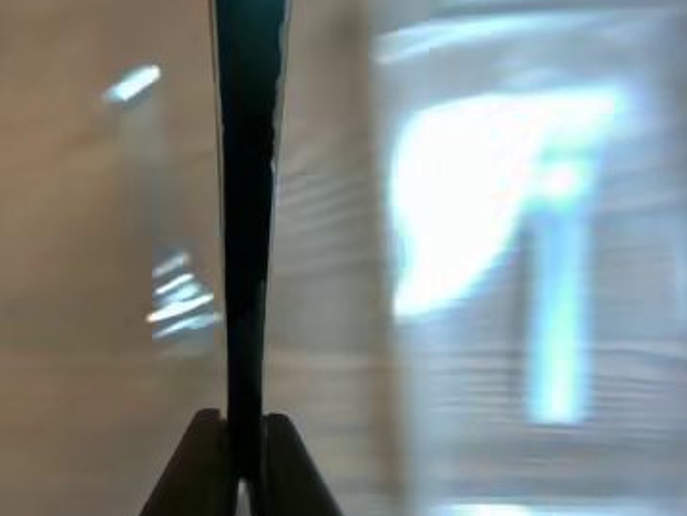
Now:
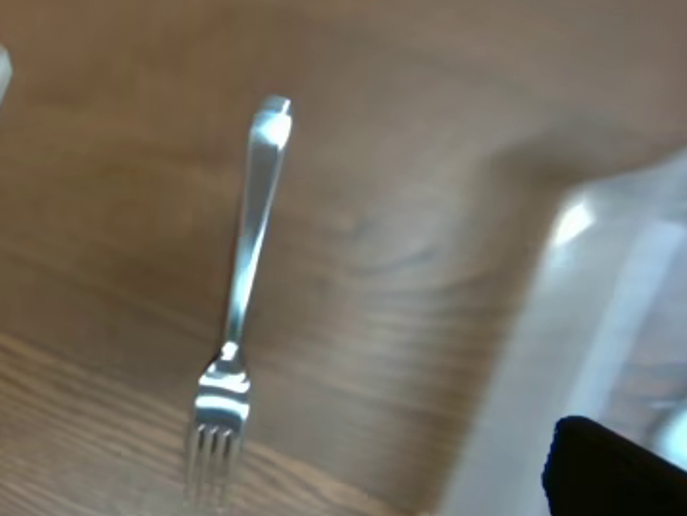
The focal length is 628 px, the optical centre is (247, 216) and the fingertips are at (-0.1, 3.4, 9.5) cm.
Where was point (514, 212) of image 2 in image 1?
[347, 69]
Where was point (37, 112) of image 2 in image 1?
out of view
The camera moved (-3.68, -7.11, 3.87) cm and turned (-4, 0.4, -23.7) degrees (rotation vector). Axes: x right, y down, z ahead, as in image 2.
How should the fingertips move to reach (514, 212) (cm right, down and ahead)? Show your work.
Same point in image 1: (347, 69)
Lens distortion: small
Corrected for the turn = (347, 69) rotated by (4, -0.4, 23.7) degrees = (405, 76)
Parallax in y = 76 - 212 = -136 px
Pixels from centre = 76 - 216 = -140 px
Depth = (focal length * move down - pixels from centre * move ahead) / parallax = (628 * (-7.11) - (-140) * 3.87) / (-136) = (-4465.08 - (-541.8)) / (-136) = -3923.28 / (-136) = 28.8 cm
Right of the camera = (x - centre x) * depth / focal length = (514 - 247) * 28.8 / 628 = 12.2 cm
Down from the camera = (y - centre y) * depth / focal length = (212 - 216) * 28.8 / 628 = -0.2 cm
Offset = (right, down, depth) - fingertips = (12.2, -0.2, 28.8) - (-0.1, 3.4, 9.5) = (12.3, -3.6, 19.3) cm
Between the fingers? no
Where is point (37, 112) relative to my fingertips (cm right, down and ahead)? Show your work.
Same point in image 1: out of view, so can't triangulate
Depth by eye: about 31.0 cm
Right of the camera = (x - centre x) * depth / focal length = (37 - 247) * 31.0 / 628 = -10.4 cm
Down from the camera = (y - centre y) * depth / focal length = (112 - 216) * 31.0 / 628 = -5.1 cm
Offset = (right, down, depth) - fingertips = (-10.4, -5.1, 31.0) - (-0.1, 3.4, 9.5) = (-10.3, -8.5, 21.5) cm
Between the fingers? no
